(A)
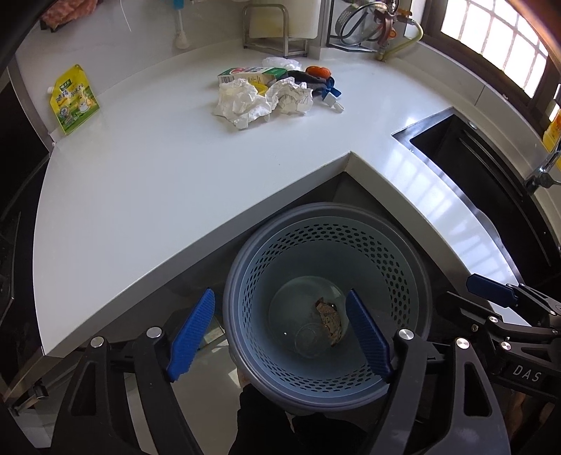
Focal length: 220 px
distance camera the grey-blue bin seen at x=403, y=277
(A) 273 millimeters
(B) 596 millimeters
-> A
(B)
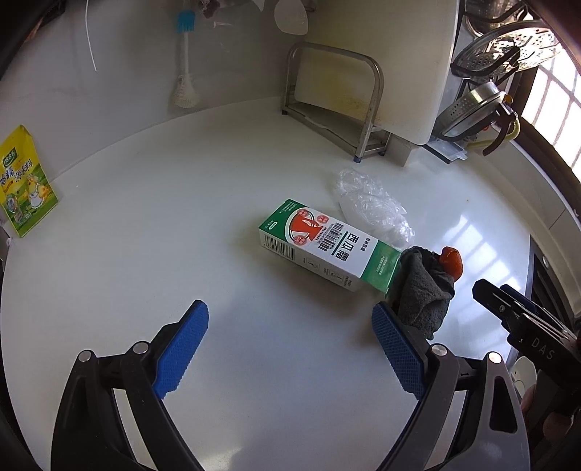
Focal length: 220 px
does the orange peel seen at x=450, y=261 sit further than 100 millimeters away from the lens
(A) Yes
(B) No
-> A
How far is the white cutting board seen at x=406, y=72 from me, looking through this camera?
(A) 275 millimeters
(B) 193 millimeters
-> B
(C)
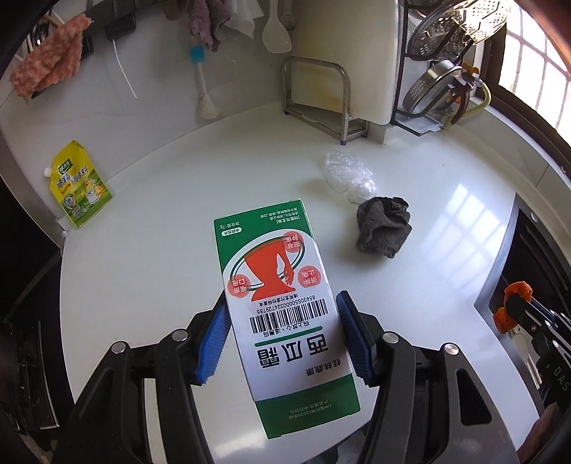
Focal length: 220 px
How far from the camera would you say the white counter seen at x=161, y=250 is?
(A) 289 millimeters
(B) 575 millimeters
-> A
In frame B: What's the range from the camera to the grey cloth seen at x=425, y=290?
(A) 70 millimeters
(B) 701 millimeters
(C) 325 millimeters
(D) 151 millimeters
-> D
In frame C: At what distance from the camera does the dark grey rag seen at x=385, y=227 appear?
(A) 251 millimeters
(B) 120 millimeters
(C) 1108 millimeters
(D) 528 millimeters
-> A
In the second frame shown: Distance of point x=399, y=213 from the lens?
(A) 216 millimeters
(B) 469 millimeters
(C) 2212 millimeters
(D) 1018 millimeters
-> A
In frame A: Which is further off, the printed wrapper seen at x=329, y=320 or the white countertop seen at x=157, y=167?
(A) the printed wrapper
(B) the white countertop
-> A
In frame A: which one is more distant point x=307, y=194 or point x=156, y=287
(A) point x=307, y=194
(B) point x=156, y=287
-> A
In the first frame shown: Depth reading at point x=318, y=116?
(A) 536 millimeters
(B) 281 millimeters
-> B
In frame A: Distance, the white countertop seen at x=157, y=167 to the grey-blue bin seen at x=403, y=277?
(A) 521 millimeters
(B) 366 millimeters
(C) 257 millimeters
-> B
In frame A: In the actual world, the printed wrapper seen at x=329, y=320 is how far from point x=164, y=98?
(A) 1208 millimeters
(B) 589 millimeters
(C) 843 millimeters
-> B
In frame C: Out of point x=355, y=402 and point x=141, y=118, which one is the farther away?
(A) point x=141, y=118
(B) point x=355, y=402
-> A
